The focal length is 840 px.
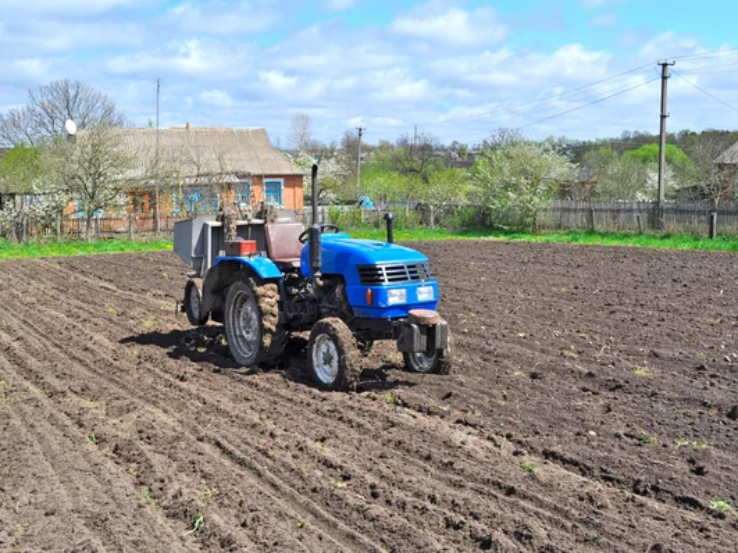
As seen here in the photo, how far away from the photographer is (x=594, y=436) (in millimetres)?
6709

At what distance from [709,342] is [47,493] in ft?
26.1

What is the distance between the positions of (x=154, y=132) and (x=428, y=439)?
134 feet

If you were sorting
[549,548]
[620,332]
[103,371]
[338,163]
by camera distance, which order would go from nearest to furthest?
[549,548], [103,371], [620,332], [338,163]

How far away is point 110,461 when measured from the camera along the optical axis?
630 centimetres

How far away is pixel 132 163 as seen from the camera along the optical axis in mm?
30337

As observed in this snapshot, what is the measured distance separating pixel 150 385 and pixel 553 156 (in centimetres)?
2948

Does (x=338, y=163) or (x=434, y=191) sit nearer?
(x=434, y=191)

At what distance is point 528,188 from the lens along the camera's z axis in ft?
108

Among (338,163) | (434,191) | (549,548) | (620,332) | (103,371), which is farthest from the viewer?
(338,163)

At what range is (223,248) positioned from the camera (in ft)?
34.2

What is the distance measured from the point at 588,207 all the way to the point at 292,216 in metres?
22.9

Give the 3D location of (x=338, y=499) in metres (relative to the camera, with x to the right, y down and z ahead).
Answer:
(-0.20, 1.45, 5.47)

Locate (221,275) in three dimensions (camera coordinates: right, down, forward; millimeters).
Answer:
(-1759, -8, 10061)

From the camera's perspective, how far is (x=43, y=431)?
7.06m

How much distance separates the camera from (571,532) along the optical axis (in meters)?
4.95

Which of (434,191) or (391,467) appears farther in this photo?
(434,191)

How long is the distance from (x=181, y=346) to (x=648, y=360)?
18.6ft

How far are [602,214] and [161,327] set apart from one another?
71.8 feet

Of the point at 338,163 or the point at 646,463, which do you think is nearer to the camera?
the point at 646,463

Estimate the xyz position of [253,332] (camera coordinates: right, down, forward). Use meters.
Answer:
(-1.29, 0.63, 9.40)

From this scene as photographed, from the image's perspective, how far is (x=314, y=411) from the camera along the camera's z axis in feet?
24.5

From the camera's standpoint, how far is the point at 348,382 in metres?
7.97
